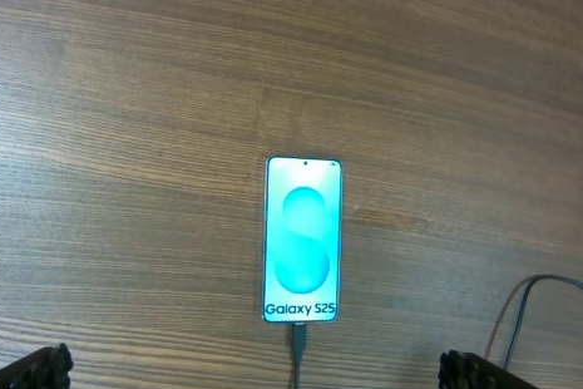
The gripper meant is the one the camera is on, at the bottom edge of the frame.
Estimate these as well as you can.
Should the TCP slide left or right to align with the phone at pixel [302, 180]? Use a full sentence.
To line up with the phone at pixel [302, 180], the gripper must shift right.
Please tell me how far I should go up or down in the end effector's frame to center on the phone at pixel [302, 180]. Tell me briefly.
Shift 4.8 cm down.
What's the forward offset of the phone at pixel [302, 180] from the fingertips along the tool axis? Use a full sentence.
In the gripper's forward direction, the gap from the tips to the phone at pixel [302, 180] measures 26.7 cm.
